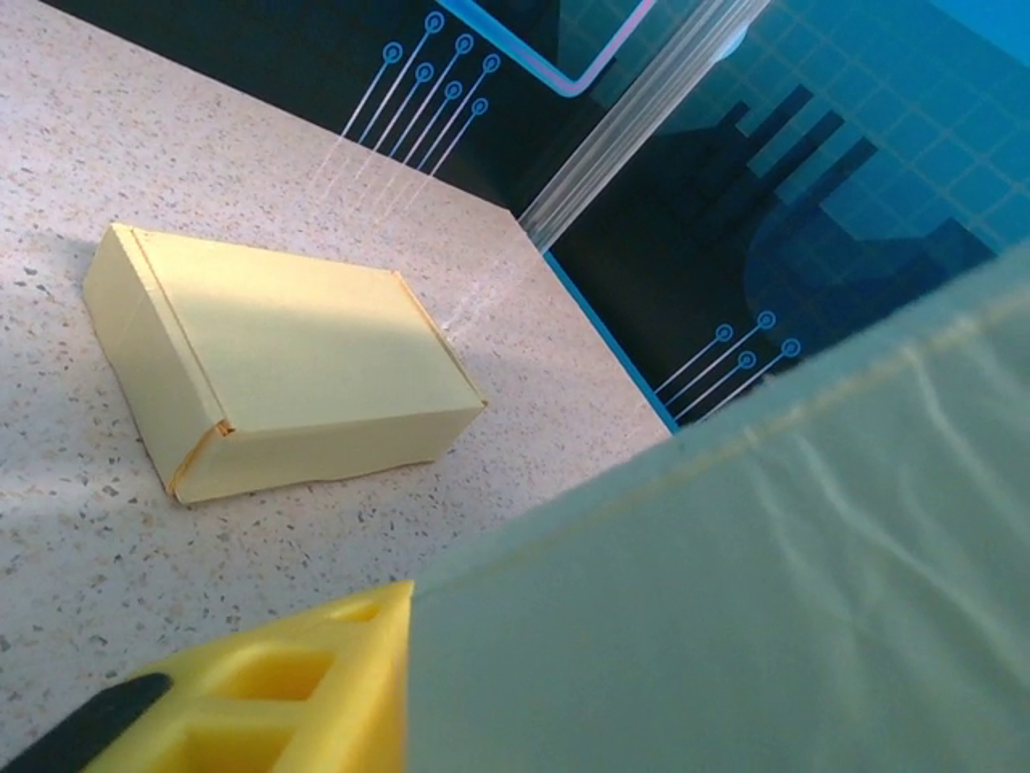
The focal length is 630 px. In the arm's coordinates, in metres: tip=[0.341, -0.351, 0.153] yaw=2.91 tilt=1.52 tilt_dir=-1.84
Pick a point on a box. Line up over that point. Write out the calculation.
Box: pixel (274, 369)
Where the gripper would land: below the image
Gap right in the image ≈ -0.050 m
Gap up in the image ≈ 0.145 m
Image right, in the arm's axes = (cos(yaw), sin(yaw)) = (cos(2.91), sin(2.91)) = (-0.973, 0.230)
Image up, in the arm's axes = (-sin(yaw), cos(yaw)) = (-0.230, -0.973)
Move = gap right × image right + gap up × image up = -0.050 × (-0.973, 0.230) + 0.145 × (-0.230, -0.973) = (0.015, -0.153) m
Target = tip + move = (0.341, -0.351) + (0.015, -0.153) = (0.356, -0.504) m
Distance to move = √(0.015² + (-0.153)²) = 0.154 m
Lined up before the move (within 0.02 m)? 0.154 ≥ 0.02, so no
